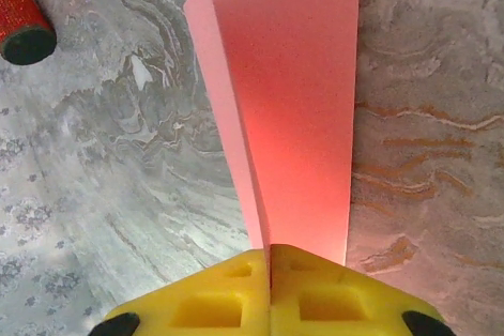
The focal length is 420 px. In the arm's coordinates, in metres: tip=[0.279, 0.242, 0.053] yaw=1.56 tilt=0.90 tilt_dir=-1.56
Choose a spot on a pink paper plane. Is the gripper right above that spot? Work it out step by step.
Pink paper plane: at (297, 98)
Where the gripper would land: (377, 199)
Error right in the picture ≈ -0.025 m
Error up in the picture ≈ 0.024 m
Picture right, in the arm's axes = (cos(yaw), sin(yaw)) = (cos(1.56), sin(1.56)) = (0.011, 1.000)
Picture up, in the arm's axes = (-sin(yaw), cos(yaw)) = (-1.000, 0.011)
Move = error right × picture right + error up × picture up = -0.025 × (0.011, 1.000) + 0.024 × (-1.000, 0.011) = (-0.024, -0.025) m
Goal = tip + move = (0.279, 0.242) + (-0.024, -0.025) = (0.255, 0.217) m
Length of the move = √((-0.024)² + (-0.025)²) = 0.035 m
Lined up (within 0.02 m)? 0.035 ≥ 0.02, so no
